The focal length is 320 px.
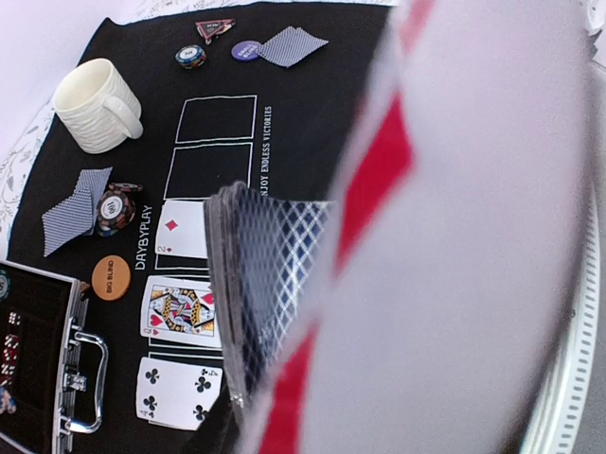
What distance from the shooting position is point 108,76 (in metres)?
0.317

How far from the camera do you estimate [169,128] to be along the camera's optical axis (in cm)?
36.9

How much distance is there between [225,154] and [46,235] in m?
0.250

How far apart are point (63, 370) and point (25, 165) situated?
1.069ft

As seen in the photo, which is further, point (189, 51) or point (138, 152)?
point (189, 51)

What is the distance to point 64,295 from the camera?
10.03 inches

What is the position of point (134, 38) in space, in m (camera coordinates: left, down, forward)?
(0.294, -0.329, 0.457)

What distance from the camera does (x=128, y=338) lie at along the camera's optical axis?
10.74 inches

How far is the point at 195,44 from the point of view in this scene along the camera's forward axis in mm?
436

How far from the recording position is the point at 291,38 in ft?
1.411

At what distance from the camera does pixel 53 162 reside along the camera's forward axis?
14.05 inches

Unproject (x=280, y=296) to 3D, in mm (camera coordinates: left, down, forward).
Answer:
(5, 19, 81)

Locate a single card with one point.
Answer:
(454,247)

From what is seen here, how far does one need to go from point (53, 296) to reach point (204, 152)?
0.235 m

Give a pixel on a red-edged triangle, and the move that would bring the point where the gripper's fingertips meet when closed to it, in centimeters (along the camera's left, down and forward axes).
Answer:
(215,29), offset (13.5, -35.9, 34.4)

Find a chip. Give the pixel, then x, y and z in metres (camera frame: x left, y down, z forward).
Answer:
(190,56), at (0.157, -0.238, 0.401)

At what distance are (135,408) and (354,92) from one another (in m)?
0.435

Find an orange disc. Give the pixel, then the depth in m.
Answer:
[111, 276], 0.293 m

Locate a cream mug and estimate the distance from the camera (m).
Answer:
(95,103), 0.295 m

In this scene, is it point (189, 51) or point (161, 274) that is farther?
point (189, 51)

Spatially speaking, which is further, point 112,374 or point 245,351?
point 112,374

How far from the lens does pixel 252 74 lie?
0.402 m
